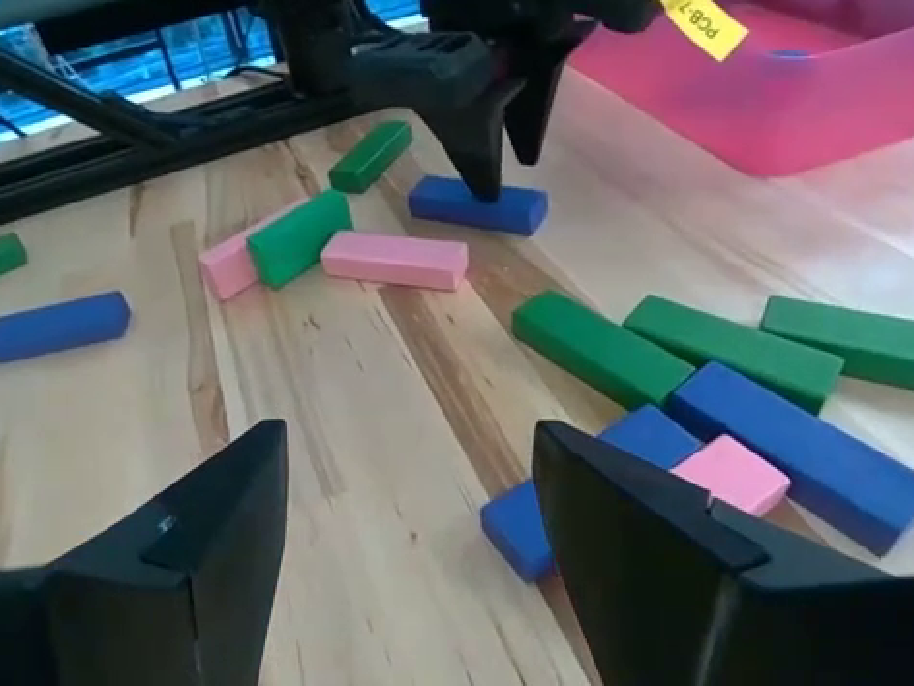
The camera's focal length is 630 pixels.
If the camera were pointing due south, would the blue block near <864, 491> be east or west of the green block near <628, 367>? west
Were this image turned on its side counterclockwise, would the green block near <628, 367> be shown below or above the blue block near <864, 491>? below
